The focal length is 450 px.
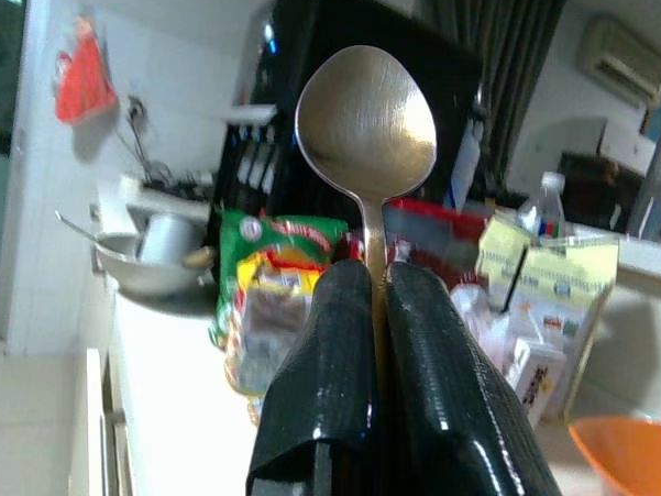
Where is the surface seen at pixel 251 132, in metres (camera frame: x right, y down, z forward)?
(-0.117, -0.171, 0.664)

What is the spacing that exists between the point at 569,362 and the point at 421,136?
0.488 meters

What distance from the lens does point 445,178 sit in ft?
2.330

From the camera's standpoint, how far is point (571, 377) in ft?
1.688

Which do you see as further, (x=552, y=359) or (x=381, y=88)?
(x=552, y=359)

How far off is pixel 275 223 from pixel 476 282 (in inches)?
10.13

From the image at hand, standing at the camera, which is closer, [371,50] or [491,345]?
[371,50]

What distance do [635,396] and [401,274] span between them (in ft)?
2.038

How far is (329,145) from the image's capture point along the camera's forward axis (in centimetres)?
12.9

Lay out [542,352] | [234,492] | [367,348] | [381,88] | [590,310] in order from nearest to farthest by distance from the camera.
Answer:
[367,348], [381,88], [234,492], [542,352], [590,310]

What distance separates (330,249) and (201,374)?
0.640 ft

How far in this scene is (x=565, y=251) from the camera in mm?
549

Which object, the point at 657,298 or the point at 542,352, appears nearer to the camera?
the point at 542,352

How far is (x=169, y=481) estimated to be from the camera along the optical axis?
1.000ft

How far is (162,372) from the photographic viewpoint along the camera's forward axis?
0.443 meters

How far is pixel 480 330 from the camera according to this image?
44.8 centimetres

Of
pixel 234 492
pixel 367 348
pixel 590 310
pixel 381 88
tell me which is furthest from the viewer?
pixel 590 310

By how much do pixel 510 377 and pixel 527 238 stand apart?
0.714 feet

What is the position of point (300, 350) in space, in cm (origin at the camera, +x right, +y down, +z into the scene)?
(-0.4, 1.6, 6.9)

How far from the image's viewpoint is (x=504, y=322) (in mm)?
437

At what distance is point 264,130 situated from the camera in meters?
0.612

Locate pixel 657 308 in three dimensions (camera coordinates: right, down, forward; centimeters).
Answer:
(41.4, 7.7, 54.9)

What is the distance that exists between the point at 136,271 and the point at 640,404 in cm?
65.7
